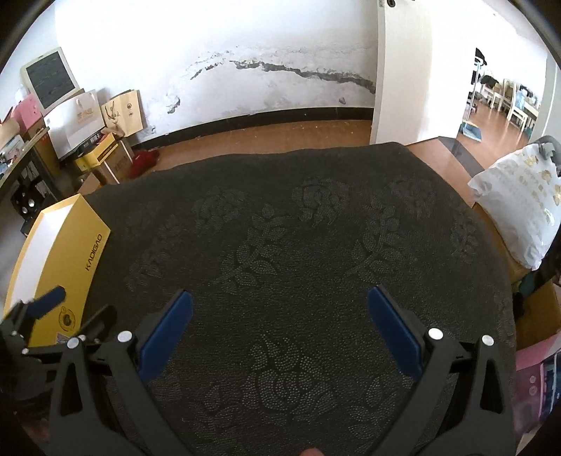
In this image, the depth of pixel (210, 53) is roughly 39 in.
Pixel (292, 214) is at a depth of 12 in.
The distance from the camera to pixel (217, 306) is 9 in.
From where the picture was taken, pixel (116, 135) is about 42 in away.
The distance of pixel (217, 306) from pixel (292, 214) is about 6 in.
